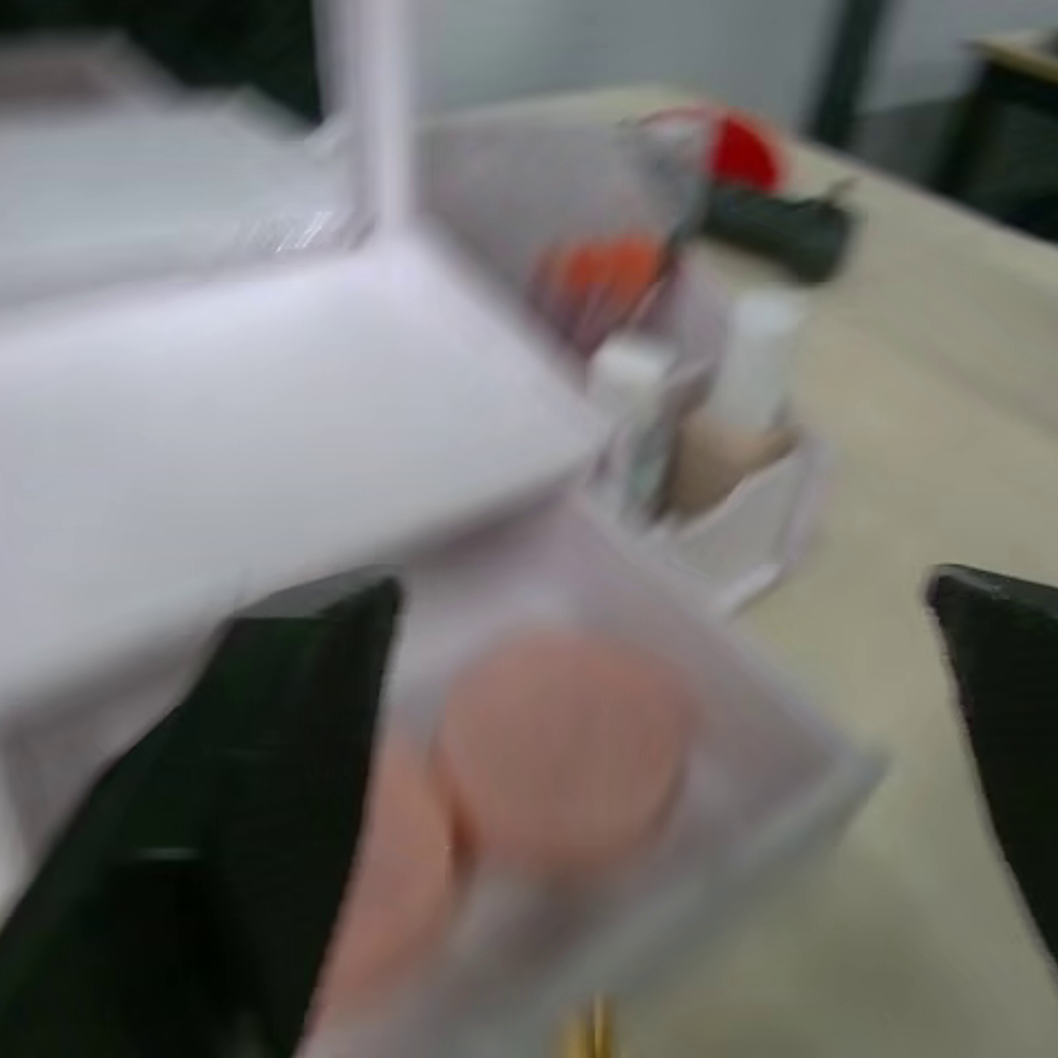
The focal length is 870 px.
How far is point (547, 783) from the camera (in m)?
0.184
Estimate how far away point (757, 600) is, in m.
0.352
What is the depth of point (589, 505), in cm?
23.2
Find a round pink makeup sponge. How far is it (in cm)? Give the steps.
Location: (565, 737)
Edges: (441, 728), (679, 775)
Size in pixels = sqrt((679 - 441)^2 + (775 - 728)^2) = 243 px
True size: about 5.3 cm
Distance from the camera = focal length * true size / size in pixels = 870 * 5.3 / 243 = 19.0 cm
